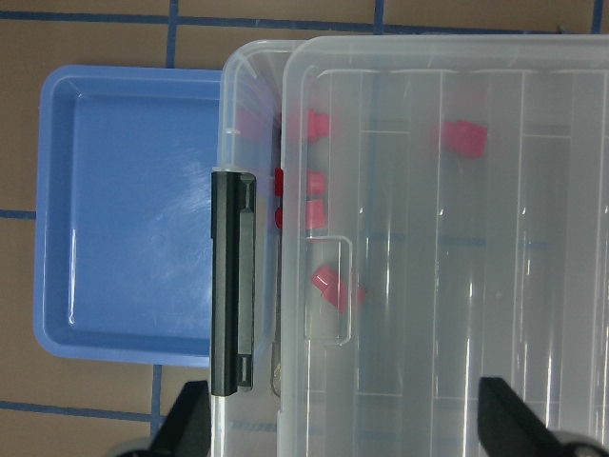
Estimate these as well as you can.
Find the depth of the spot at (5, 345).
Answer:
53.4 cm
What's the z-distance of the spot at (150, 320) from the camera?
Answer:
52.4 cm
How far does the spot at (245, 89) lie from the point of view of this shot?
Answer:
35.9 cm
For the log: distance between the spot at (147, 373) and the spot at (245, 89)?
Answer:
35.9 cm
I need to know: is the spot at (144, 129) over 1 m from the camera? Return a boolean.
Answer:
false
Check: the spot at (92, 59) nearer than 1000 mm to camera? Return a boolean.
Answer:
true
